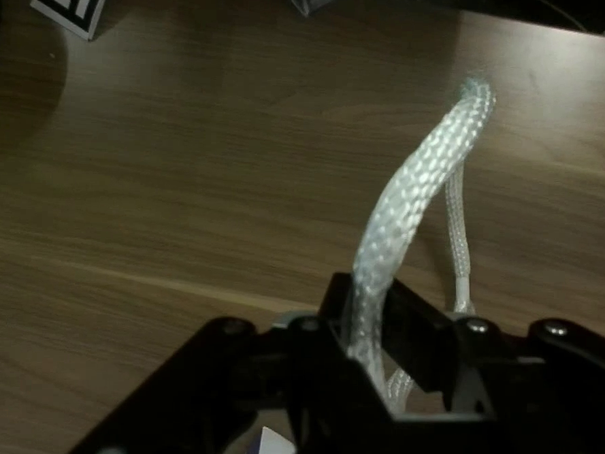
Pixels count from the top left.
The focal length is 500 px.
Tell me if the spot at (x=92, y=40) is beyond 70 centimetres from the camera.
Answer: nope
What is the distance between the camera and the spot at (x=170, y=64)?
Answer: around 45.0 centimetres
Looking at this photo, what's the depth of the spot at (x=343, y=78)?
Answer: around 45.0 centimetres
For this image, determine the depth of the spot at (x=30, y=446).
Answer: around 43.2 centimetres
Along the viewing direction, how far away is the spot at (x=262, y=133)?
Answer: around 44.7 centimetres
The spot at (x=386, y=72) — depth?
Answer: around 45.1 centimetres
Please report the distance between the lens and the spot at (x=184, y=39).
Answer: around 45.2 centimetres
